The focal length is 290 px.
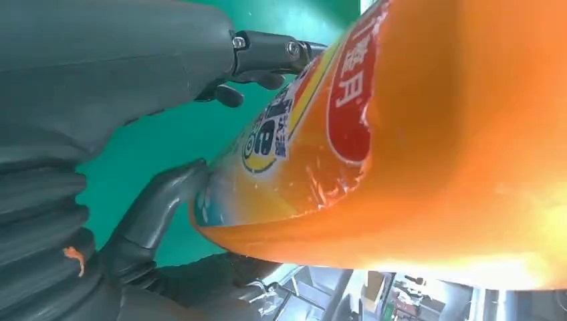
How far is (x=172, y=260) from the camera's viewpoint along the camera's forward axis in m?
0.404

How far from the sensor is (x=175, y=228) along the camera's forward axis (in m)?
0.400

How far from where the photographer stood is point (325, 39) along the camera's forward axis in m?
0.685

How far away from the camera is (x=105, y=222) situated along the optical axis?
314mm

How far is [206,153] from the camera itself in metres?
0.427

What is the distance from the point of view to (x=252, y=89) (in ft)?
1.607
